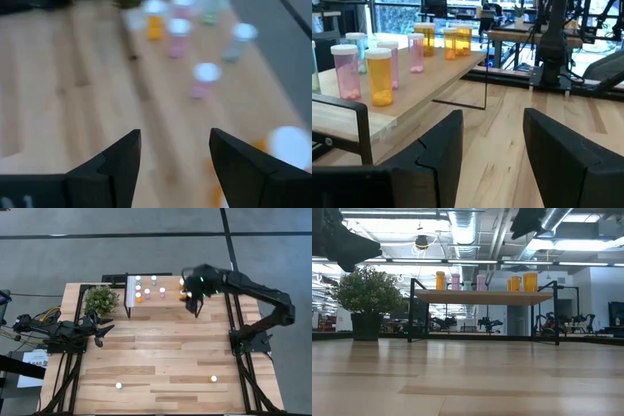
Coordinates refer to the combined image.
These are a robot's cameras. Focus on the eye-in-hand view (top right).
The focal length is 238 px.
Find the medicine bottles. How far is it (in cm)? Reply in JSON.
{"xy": [379, 76], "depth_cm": 25.5}
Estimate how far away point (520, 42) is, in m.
1.933
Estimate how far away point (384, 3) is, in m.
4.653
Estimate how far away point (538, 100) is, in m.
0.662
